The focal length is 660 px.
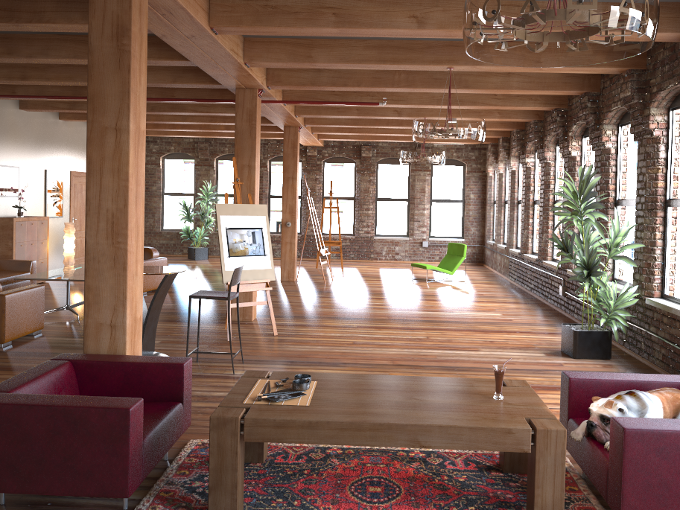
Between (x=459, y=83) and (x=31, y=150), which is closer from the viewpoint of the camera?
(x=459, y=83)

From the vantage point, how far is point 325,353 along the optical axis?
23.4 feet

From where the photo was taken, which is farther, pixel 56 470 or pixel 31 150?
pixel 31 150

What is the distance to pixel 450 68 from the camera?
7132 mm

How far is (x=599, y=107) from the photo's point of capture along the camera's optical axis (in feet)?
27.4

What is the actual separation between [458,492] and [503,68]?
4833mm

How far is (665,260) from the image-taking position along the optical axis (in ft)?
22.5

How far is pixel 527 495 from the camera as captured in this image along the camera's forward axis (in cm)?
339

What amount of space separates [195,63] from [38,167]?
6884 mm

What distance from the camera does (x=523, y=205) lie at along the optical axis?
13.0 meters

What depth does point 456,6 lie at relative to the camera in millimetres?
5528

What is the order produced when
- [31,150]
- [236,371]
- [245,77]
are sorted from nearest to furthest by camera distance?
[236,371] < [245,77] < [31,150]

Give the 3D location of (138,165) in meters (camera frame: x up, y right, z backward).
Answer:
(0.61, -1.36, -4.48)

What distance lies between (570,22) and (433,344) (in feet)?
18.4

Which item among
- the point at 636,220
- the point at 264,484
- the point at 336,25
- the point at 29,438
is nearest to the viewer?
the point at 29,438

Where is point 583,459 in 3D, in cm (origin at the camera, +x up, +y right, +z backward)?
(-114, 135, -371)

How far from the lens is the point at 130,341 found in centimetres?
448

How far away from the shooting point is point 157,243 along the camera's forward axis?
18.3 meters

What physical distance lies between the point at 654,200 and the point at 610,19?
5066 mm

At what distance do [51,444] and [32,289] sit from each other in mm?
4740

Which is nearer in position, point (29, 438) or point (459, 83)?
point (29, 438)

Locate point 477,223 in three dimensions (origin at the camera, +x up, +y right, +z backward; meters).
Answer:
(0.85, 3.72, -17.70)

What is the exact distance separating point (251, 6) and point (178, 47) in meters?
1.07
